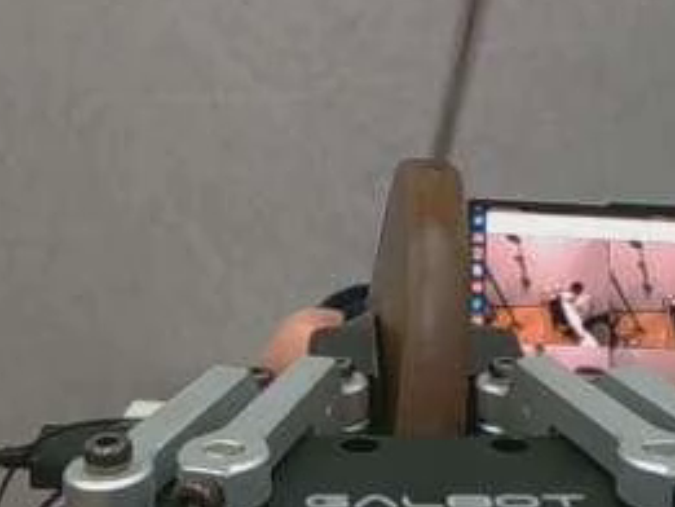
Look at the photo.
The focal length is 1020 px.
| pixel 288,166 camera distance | 110.0 cm. |
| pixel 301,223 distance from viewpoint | 111.1 cm. |
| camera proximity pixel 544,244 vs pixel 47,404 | Pixel 544,244. |
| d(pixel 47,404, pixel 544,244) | 59.0 cm. |
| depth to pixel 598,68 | 106.2 cm. |
